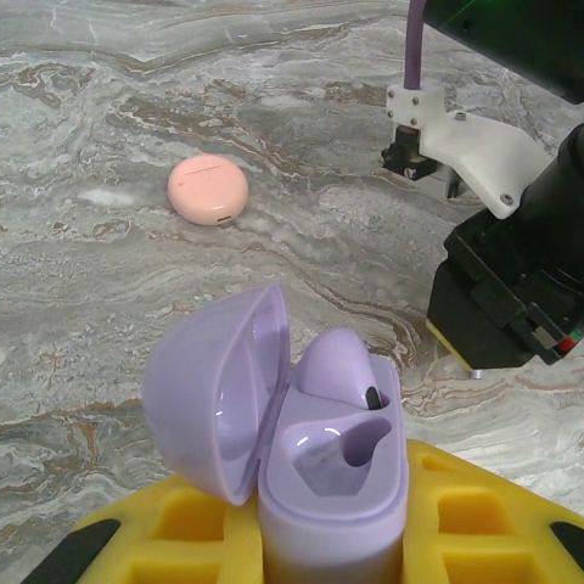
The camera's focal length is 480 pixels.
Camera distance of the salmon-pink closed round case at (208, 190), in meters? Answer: 0.291 m
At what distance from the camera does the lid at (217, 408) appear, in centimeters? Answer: 5.9 cm
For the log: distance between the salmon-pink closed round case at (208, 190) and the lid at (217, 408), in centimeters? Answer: 25.2 cm
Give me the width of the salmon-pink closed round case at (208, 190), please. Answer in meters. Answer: 0.049 m
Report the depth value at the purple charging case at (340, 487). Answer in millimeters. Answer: 65 mm
